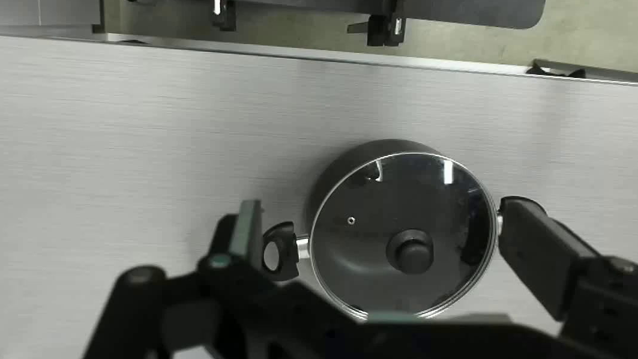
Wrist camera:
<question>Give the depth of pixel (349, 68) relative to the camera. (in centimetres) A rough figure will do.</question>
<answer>Around 62 cm</answer>
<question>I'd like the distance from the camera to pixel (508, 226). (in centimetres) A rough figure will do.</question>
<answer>Around 16 cm</answer>
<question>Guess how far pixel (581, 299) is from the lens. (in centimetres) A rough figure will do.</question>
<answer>Around 10 cm</answer>
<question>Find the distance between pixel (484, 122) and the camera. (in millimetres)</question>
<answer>Around 661 mm</answer>
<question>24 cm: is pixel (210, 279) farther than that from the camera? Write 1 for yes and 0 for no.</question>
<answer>0</answer>
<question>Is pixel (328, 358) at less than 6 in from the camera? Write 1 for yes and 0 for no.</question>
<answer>1</answer>
